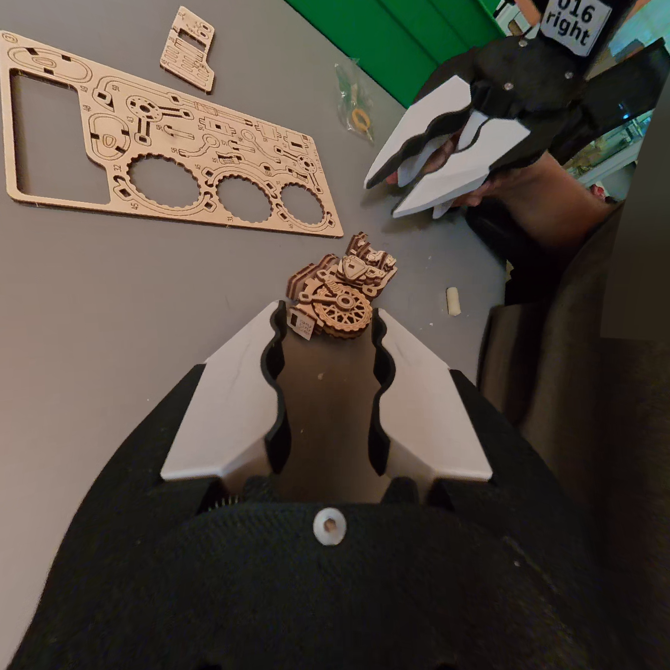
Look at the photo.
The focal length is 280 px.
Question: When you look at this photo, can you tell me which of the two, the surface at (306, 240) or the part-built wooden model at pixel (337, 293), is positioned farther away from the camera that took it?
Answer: the surface at (306, 240)

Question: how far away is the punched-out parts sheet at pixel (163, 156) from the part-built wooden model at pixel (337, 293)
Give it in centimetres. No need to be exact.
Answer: ~12 centimetres

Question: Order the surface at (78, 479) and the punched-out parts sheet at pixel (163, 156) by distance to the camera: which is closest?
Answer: the surface at (78, 479)

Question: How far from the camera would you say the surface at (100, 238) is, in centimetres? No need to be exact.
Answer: ~12 centimetres

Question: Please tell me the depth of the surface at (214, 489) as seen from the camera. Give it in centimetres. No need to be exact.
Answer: ~6 centimetres

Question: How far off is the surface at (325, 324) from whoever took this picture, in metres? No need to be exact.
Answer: ~0.15 metres

